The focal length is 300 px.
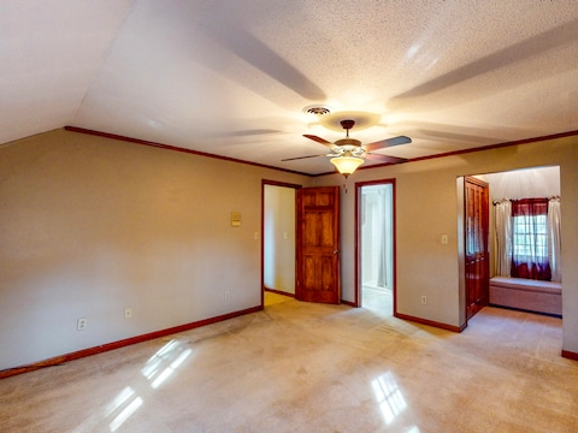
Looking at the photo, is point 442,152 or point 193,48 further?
point 442,152

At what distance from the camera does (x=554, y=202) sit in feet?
16.0

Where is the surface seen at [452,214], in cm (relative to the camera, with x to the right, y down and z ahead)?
(222, -2, 392)

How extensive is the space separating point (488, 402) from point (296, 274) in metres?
3.72

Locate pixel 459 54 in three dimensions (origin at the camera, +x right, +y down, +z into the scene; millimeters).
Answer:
(991, -937, 1674)

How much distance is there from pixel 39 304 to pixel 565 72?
15.6 ft

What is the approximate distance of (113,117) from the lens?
298 centimetres

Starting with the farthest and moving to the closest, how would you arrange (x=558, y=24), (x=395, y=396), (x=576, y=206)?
1. (x=576, y=206)
2. (x=395, y=396)
3. (x=558, y=24)

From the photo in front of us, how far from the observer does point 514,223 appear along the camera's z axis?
5289mm

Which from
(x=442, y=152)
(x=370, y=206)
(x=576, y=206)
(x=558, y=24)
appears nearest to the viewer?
(x=558, y=24)

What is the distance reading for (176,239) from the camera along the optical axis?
410 centimetres

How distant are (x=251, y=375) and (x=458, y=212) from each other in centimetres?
321

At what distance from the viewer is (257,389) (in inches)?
103

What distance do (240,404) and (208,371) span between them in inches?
26.9

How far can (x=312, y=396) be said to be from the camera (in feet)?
8.12

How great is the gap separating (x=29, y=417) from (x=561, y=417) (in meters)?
3.88

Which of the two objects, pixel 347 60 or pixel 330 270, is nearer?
pixel 347 60

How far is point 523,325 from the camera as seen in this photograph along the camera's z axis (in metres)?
3.99

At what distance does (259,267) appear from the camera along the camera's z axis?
16.5 feet

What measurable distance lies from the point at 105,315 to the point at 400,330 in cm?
355

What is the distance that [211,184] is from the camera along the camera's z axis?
4.44 meters

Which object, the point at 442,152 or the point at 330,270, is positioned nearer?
the point at 442,152

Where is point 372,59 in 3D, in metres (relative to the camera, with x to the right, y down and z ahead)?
(0.51, -0.94, 1.78)
